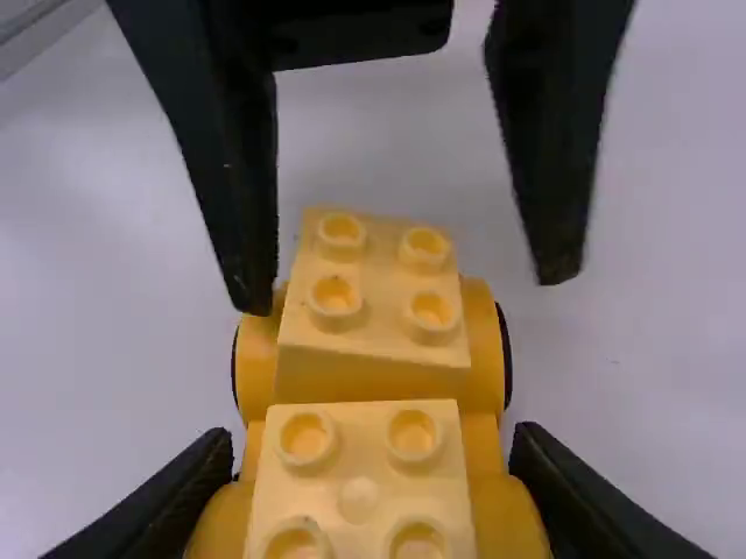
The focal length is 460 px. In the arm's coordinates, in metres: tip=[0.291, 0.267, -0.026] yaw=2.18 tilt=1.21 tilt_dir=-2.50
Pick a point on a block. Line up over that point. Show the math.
Block: at (361, 480)
Spot straight below the gripper: (377, 452)
Offset right in the image: about 0.000 m
Offset up in the image: about -0.014 m
Image right, in the arm's axes = (cos(yaw), sin(yaw)) = (cos(2.18), sin(2.18)) = (-0.572, 0.820)
Image up, in the arm's axes = (-sin(yaw), cos(yaw)) = (-0.820, -0.572)
Move = offset right * image right + offset up * image up = 0.000 * (-0.572, 0.820) + (-0.014) * (-0.820, -0.572) = (0.011, 0.008) m
New position = tip + move = (0.291, 0.267) + (0.011, 0.008) = (0.302, 0.275) m
Length of the move = sqrt(0.011^2 + 0.008^2) = 0.014 m
Lined up before the move (within 0.02 m)? 0.014 < 0.02, so yes
